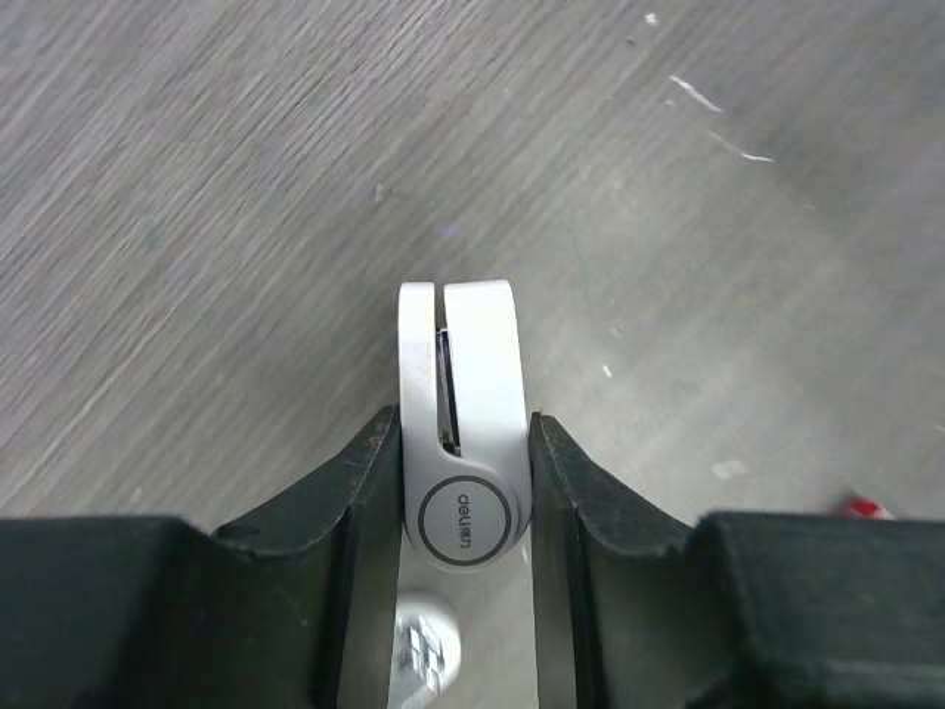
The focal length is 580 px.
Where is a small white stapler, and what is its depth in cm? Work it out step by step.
Pixel: (471, 333)
Edges: (457, 283), (471, 571)
Span in pixels = √((471 - 457)² + (571 - 283)²) = 288 px
Physical span ≈ 6.4 cm
Distance = focal length · physical span / span in pixels = 580 · 6.4 / 288 = 12.9 cm
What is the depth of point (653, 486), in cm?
17.9
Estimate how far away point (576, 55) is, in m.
0.16
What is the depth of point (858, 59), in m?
0.17
